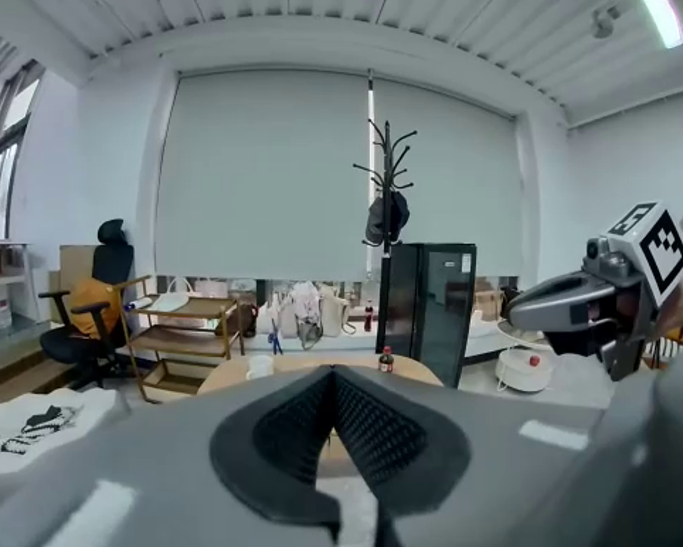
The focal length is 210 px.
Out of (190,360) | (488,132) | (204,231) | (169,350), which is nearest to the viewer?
(169,350)

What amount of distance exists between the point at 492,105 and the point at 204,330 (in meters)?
3.43

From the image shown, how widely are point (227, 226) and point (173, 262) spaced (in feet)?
1.81

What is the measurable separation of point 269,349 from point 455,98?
9.381 feet

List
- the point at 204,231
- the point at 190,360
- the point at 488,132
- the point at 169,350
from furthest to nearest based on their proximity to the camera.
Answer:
the point at 488,132
the point at 204,231
the point at 190,360
the point at 169,350

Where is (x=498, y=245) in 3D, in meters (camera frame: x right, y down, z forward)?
(1.586, -0.264, 1.893)

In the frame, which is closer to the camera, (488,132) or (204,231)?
(204,231)

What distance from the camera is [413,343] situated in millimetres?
1181

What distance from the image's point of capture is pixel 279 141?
1473 millimetres

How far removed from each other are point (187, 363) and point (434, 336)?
166.5cm

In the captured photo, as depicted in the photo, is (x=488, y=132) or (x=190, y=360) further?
(x=488, y=132)

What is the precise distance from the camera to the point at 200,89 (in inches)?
50.89

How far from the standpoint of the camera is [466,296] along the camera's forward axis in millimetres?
1188

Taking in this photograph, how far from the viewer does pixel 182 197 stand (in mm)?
1399

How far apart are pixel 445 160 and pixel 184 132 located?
2.29 meters

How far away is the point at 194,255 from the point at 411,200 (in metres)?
1.81

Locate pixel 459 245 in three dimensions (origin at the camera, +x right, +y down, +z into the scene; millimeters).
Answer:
(677, -153, 1135)

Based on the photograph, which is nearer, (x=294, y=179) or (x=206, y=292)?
(x=294, y=179)

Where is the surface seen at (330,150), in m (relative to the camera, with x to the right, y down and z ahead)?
(-0.081, -0.972, 1.546)

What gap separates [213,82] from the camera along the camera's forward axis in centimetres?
130.3

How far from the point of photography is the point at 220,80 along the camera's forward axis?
131.1 centimetres

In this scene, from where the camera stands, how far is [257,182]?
4.882 ft

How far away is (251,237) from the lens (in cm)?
153.1
